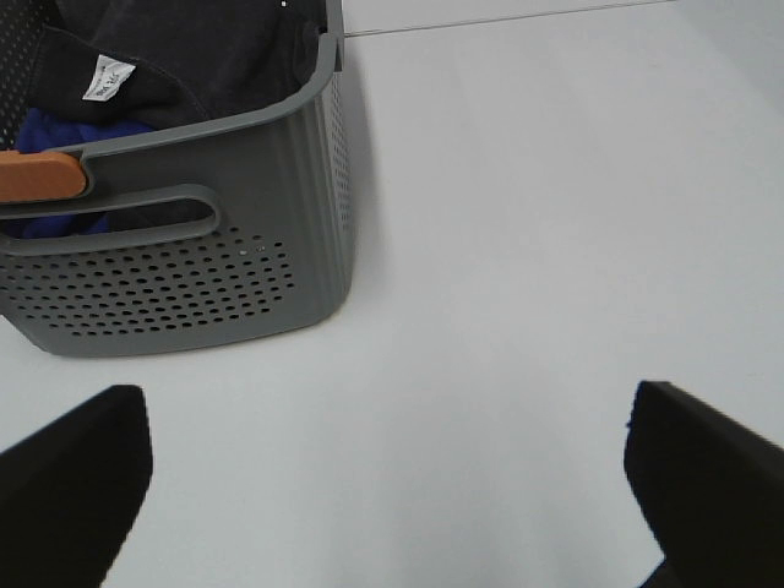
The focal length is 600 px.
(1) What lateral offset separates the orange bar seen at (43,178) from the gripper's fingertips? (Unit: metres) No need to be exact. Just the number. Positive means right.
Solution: -0.16
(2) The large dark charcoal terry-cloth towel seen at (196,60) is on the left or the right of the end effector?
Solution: left
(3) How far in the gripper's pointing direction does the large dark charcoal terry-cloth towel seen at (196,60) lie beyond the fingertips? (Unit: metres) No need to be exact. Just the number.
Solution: 0.40
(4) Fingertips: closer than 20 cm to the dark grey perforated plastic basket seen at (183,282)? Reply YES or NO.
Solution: NO.
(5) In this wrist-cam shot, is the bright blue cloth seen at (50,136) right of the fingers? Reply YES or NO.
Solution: NO.
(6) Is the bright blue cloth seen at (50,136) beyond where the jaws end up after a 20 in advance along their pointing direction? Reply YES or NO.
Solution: NO.
